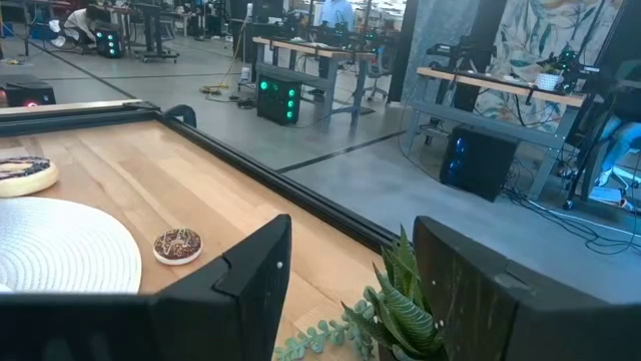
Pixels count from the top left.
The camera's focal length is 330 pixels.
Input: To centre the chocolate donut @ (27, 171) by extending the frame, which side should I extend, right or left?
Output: left
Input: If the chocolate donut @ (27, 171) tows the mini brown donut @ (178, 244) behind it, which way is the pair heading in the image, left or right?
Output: left
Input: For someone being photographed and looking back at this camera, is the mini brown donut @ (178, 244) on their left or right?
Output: right
